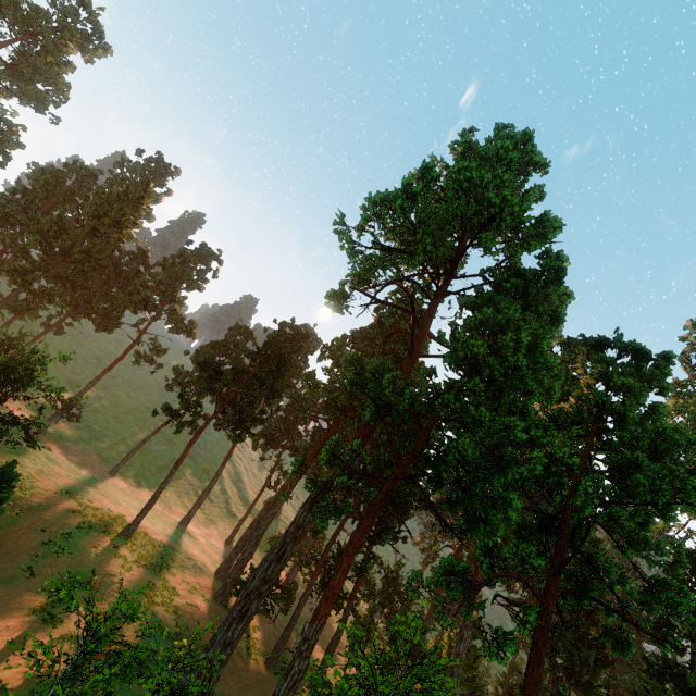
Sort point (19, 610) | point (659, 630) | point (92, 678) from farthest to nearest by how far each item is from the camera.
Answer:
point (659, 630), point (19, 610), point (92, 678)

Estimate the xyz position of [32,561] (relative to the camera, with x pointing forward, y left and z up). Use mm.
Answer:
(21656, 19660, -13298)

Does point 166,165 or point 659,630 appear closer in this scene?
point 659,630

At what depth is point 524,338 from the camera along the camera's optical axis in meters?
16.2

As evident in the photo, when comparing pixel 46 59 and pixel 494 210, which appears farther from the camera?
pixel 46 59

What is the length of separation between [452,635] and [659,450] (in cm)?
3344

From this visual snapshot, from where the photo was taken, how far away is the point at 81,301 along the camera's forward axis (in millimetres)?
47656

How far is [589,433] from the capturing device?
2000 centimetres

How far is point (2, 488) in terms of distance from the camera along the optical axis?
17312 millimetres

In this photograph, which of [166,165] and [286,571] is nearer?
[286,571]

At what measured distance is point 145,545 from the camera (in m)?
29.0

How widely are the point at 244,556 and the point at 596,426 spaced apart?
95.8ft

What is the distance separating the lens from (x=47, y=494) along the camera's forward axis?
27.0 meters

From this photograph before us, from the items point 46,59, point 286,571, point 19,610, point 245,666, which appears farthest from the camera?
point 46,59

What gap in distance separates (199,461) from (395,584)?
37.7 metres

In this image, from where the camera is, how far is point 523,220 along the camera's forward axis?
75.2 ft

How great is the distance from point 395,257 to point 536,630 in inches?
967

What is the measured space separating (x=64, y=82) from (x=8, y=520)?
7406 cm

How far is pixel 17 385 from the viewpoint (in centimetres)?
2350

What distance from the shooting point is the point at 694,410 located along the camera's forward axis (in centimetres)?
4262

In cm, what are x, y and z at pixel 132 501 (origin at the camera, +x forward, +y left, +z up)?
(3672, 2278, -1624)

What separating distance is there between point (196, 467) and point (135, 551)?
32788mm

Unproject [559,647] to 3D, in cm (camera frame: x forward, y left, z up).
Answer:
(2962, -1801, -2551)
